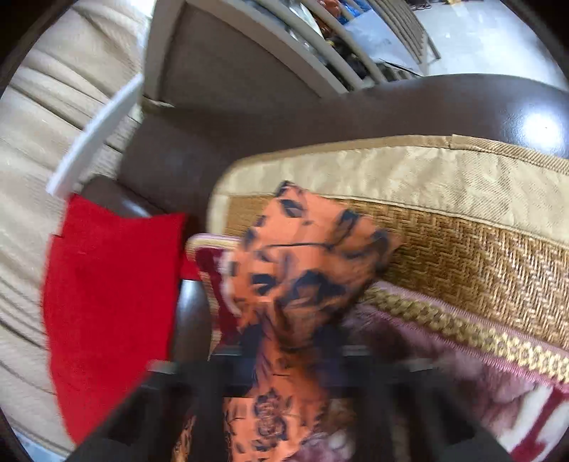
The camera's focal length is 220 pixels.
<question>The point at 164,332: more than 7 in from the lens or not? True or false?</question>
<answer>True</answer>
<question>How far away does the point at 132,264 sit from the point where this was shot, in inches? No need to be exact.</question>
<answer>Roughly 14 in from the viewpoint.</answer>
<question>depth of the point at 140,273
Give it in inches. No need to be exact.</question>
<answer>Roughly 15 in from the viewpoint.</answer>
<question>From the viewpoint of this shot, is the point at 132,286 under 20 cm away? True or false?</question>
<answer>False</answer>
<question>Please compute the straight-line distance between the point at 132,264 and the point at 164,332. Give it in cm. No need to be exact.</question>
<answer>15 cm</answer>
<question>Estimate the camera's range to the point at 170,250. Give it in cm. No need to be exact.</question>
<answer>It's roughly 38 cm from the lens.</answer>
